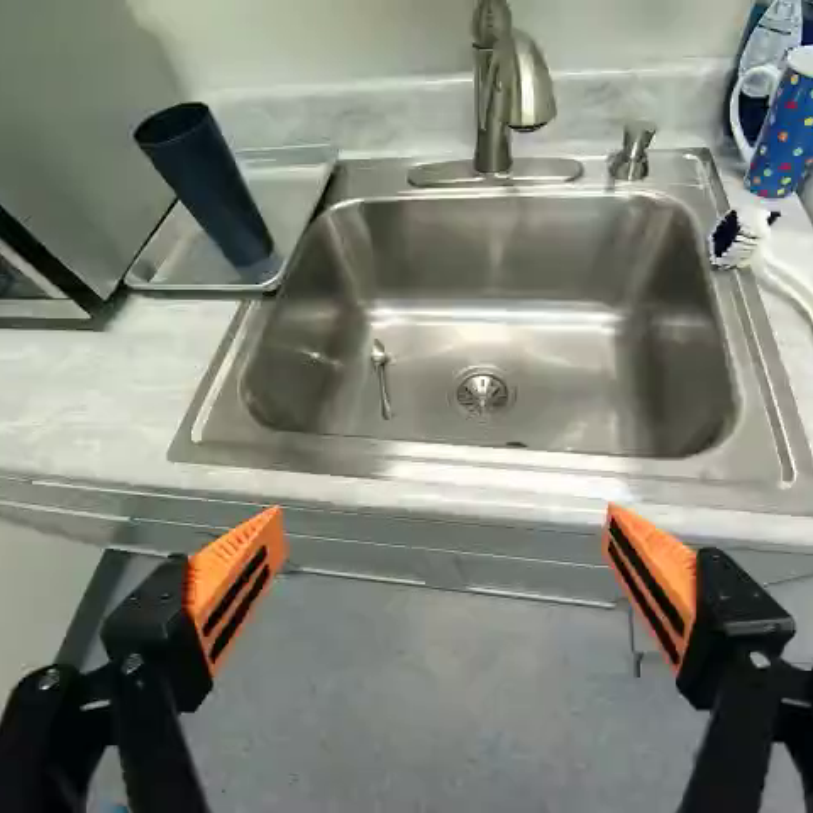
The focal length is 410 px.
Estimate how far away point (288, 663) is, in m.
1.08
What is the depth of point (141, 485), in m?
0.43
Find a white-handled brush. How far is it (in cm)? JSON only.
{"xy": [739, 244], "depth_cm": 43.7}
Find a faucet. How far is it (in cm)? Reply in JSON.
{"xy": [514, 83], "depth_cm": 35.4}
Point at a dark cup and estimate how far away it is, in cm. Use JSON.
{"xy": [182, 139], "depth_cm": 42.0}
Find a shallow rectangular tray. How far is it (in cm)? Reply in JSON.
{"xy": [178, 261], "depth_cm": 59.4}
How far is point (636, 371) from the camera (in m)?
0.62
